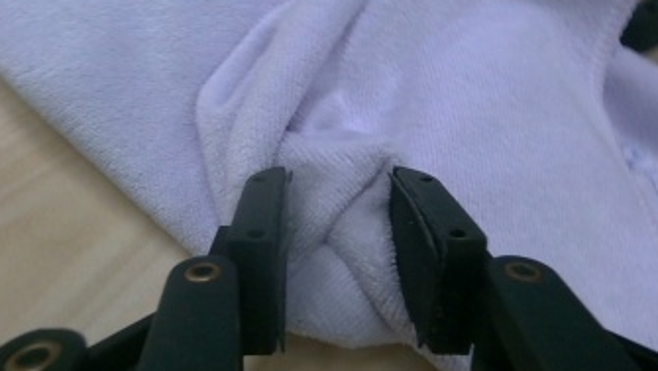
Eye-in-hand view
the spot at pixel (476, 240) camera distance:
7.6 cm
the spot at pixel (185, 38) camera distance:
14.5 cm
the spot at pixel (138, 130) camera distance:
12.1 cm
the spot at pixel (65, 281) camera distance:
11.7 cm
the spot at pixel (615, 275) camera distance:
13.6 cm
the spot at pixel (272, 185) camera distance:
9.3 cm
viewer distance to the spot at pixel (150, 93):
12.9 cm
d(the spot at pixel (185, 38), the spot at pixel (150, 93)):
2.8 cm
